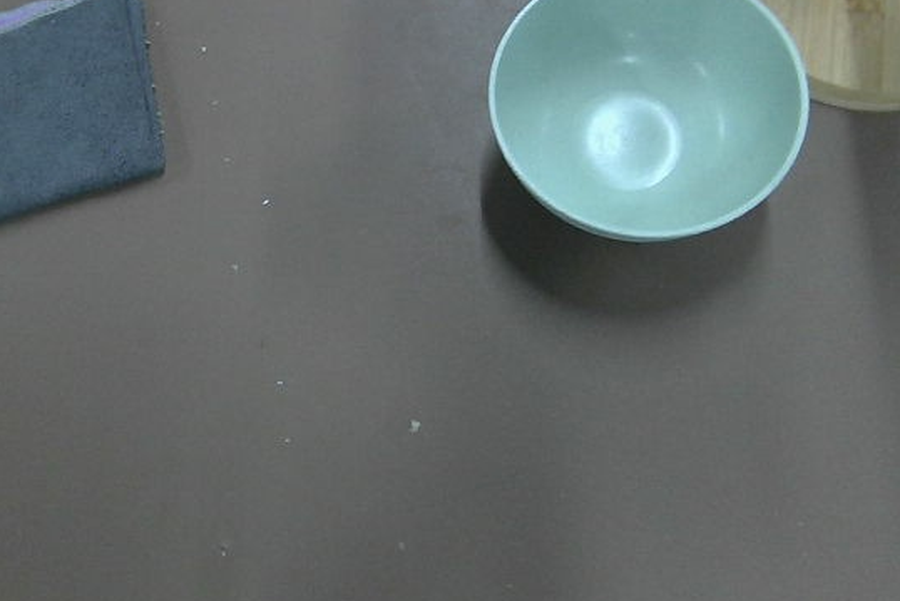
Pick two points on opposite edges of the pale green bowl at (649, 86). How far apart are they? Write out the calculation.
Physical size ≈ 13.1 cm
Opposite edges: (490, 100), (807, 100)
Apparent size = 807 − 490 = 317 px
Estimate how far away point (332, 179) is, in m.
0.402
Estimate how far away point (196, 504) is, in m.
0.363
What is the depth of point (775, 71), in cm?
33.6
